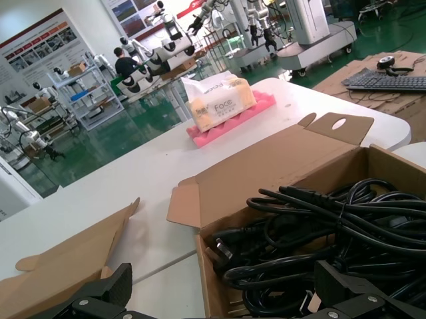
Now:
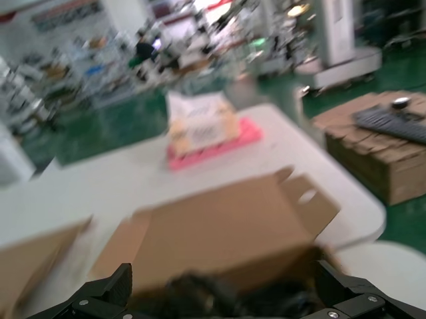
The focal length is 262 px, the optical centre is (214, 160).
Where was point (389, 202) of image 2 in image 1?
hidden
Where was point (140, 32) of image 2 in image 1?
[116, 52]
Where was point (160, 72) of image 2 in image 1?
[149, 81]
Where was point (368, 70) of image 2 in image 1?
[346, 42]
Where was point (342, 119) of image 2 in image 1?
[333, 89]
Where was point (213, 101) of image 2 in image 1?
[224, 77]
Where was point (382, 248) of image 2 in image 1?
[416, 146]
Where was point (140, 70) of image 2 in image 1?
[130, 83]
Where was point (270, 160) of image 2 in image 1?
[290, 115]
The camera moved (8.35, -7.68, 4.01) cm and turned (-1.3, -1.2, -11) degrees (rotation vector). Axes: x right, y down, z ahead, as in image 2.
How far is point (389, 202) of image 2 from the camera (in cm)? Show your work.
In image 1: hidden, so can't triangulate
Estimated depth ~ 110.5 cm
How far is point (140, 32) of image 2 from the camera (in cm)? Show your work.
In image 1: (116, 52)
Lens distortion: small
Corrected for the turn = (116, 52) rotated by (1.3, 1.2, 11) degrees = (144, 29)
Parallax in x = 144 - 140 = 4 px, too small to triangulate
Estimated depth ~ 559.2 cm
